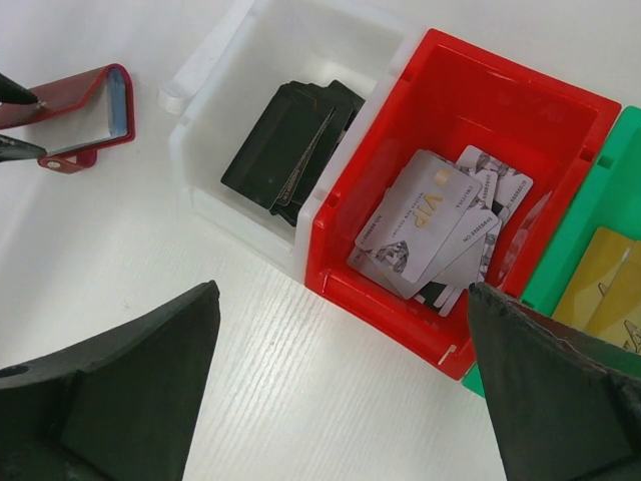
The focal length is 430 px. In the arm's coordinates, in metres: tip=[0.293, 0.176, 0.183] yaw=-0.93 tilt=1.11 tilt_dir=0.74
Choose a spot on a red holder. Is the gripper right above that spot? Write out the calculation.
Red holder: at (63, 95)
Going straight down, the gripper lands at: (386, 311)
Gap right in the picture ≈ -0.269 m
Gap up in the picture ≈ 0.183 m
Picture right, in the arm's axes = (cos(yaw), sin(yaw)) = (cos(-0.93), sin(-0.93)) = (0.598, -0.802)
Picture up, in the arm's axes = (-sin(yaw), cos(yaw)) = (0.802, 0.598)
Move = gap right × picture right + gap up × picture up = -0.269 × (0.598, -0.802) + 0.183 × (0.802, 0.598) = (-0.014, 0.325) m
Goal = tip + move = (0.293, 0.176) + (-0.014, 0.325) = (0.279, 0.501) m
Distance to move = √((-0.014)² + 0.325²) = 0.325 m
Lined up (within 0.02 m)? 0.325 ≥ 0.02, so no
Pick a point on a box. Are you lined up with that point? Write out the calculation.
Box: at (305, 40)
Going straight down, the gripper lands at: (386, 311)
Gap right in the picture ≈ -0.060 m
Gap up in the picture ≈ 0.213 m
Picture right, in the arm's axes = (cos(yaw), sin(yaw)) = (cos(-0.93), sin(-0.93)) = (0.598, -0.802)
Picture up, in the arm's axes = (-sin(yaw), cos(yaw)) = (0.802, 0.598)
Move = gap right × picture right + gap up × picture up = -0.060 × (0.598, -0.802) + 0.213 × (0.802, 0.598) = (0.135, 0.175) m
Goal = tip + move = (0.293, 0.176) + (0.135, 0.175) = (0.428, 0.351) m
Distance to move = √(0.135² + 0.175²) = 0.221 m
Lined up (within 0.02 m)? 0.221 ≥ 0.02, so no
